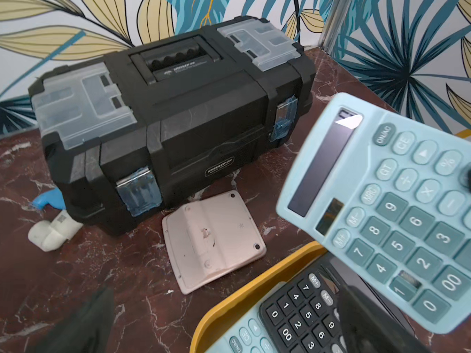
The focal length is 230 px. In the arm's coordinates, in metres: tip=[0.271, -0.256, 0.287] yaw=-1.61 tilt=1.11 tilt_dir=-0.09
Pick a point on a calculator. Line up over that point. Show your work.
Calculator: at (375, 193)
Spot straight below the gripper: (207, 331)
Error right in the image ≈ 0.124 m
Error up in the image ≈ 0.078 m
Image right, in the arm's axes = (cos(yaw), sin(yaw)) = (cos(-1.61), sin(-1.61)) = (-0.039, -0.999)
Image up, in the arm's axes = (-sin(yaw), cos(yaw)) = (0.999, -0.039)
Move = error right × image right + error up × image up = 0.124 × (-0.039, -0.999) + 0.078 × (0.999, -0.039) = (0.073, -0.127) m
Target = tip + move = (0.271, -0.256) + (0.073, -0.127) = (0.344, -0.383) m
Length of the move = √(0.073² + (-0.127)²) = 0.146 m
Lined up before moving (within 0.02 m)? 0.146 ≥ 0.02, so no
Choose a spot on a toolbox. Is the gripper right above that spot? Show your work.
Toolbox: at (154, 117)
Spot straight below the gripper: (207, 331)
Error right in the image ≈ -0.077 m
Error up in the image ≈ 0.197 m
Image right, in the arm's axes = (cos(yaw), sin(yaw)) = (cos(-1.61), sin(-1.61)) = (-0.039, -0.999)
Image up, in the arm's axes = (-sin(yaw), cos(yaw)) = (0.999, -0.039)
Move = error right × image right + error up × image up = -0.077 × (-0.039, -0.999) + 0.197 × (0.999, -0.039) = (0.200, 0.069) m
Target = tip + move = (0.271, -0.256) + (0.200, 0.069) = (0.471, -0.187) m
Length of the move = √(0.200² + 0.069²) = 0.212 m
Lined up (within 0.02 m)? 0.212 ≥ 0.02, so no
